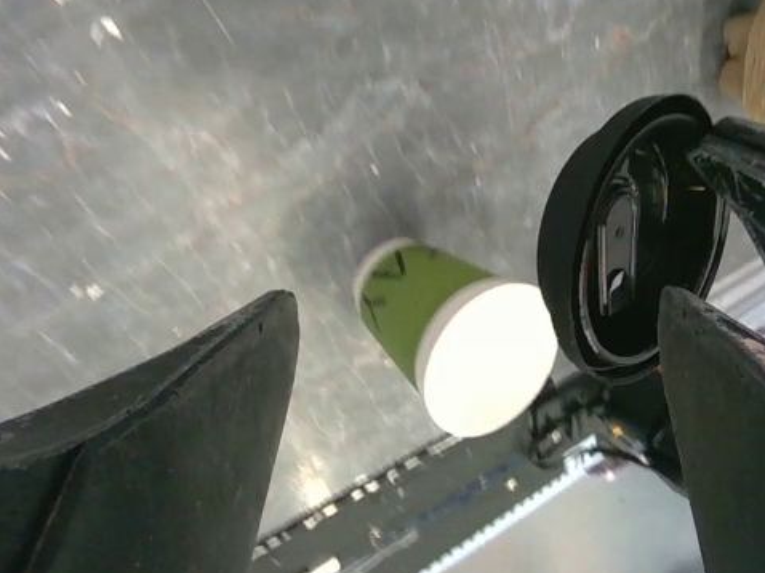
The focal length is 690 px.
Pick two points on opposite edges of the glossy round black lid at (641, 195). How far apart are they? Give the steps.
Physical size ≈ 8.4 cm
Endpoints: (593, 374), (669, 96)
Size in pixels = √((669 - 593)² + (374 - 96)²) = 288 px
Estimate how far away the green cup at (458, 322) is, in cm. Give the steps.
Physical size ≈ 7.9 cm
Endpoints: (398, 367), (516, 281)
Size in pixels = √((516 - 398)² + (367 - 281)²) = 146 px
Distance = focal length · physical size / size in pixels = 690 · 7.9 / 146 = 37.3 cm
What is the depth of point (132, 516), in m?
0.08
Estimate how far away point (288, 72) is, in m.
0.37
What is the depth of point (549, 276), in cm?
19.0
